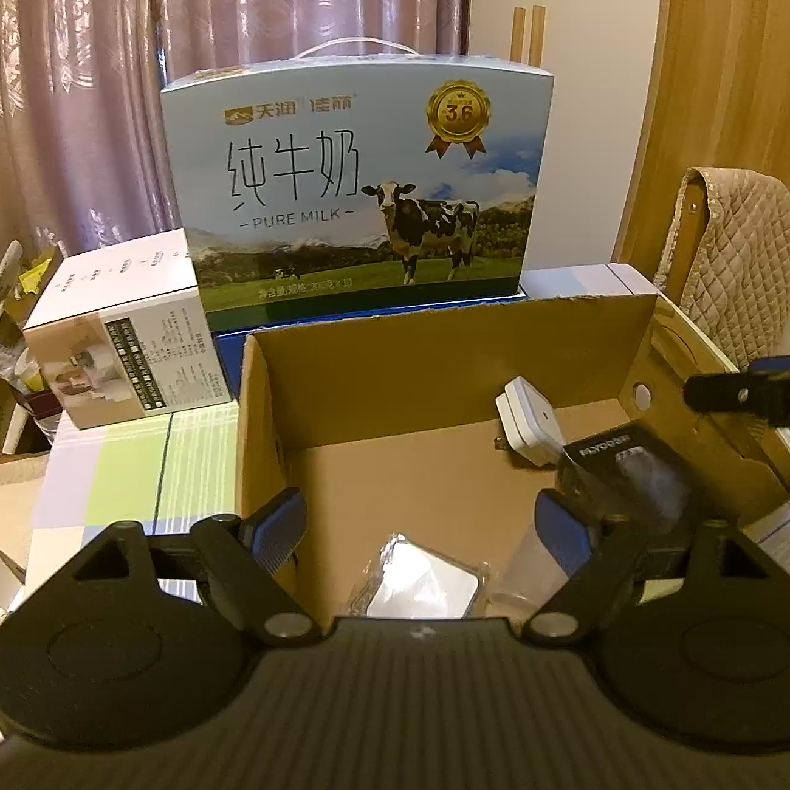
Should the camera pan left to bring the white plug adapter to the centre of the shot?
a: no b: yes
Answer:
a
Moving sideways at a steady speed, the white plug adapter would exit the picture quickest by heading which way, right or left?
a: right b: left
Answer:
a
